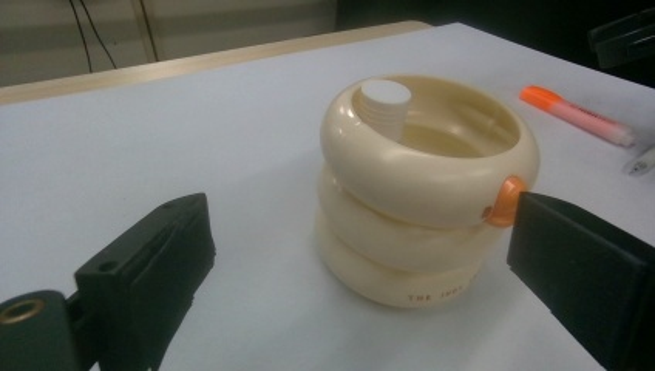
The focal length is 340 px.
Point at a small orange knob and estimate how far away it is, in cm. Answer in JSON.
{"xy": [501, 215], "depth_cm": 13.1}
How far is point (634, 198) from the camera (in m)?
0.278
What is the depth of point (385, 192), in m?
0.136
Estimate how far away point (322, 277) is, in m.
0.201
